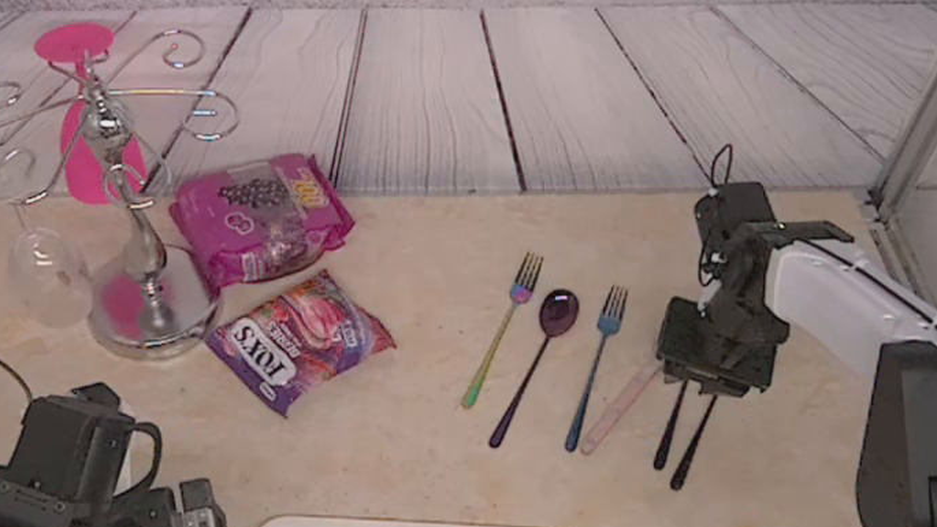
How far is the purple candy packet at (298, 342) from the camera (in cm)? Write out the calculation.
Edge pixels: (239, 378), (357, 306)
True size ~ 14.3 cm
Apparent size = sqrt((357 - 239)**2 + (378 - 306)**2) = 138 px
Focal length ~ 1030 px
Depth = focal length * true size / apparent size = 1030 * 14.3 / 138 = 106.7 cm
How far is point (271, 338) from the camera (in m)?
1.08
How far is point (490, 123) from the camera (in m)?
1.20
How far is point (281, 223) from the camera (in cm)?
114.1
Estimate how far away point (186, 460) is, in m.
1.01
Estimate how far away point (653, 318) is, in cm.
111.6
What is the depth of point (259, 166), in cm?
119.1
